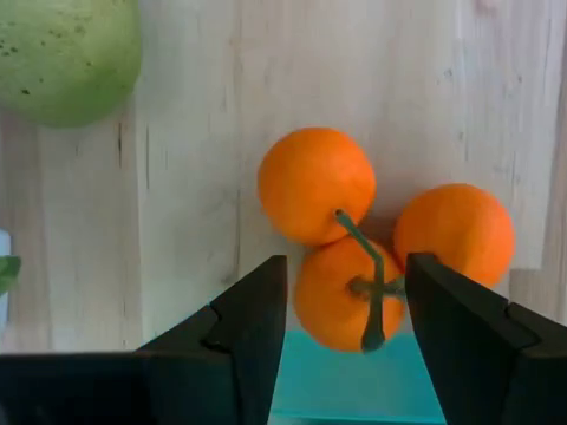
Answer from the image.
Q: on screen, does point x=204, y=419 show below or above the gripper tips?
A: below
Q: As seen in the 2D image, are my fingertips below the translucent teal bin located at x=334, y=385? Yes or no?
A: no
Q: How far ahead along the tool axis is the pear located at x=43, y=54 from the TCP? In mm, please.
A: 19 millimetres
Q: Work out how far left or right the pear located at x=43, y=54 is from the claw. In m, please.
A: 0.088 metres to the left
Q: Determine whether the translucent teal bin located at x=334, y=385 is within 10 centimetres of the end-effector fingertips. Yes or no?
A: yes
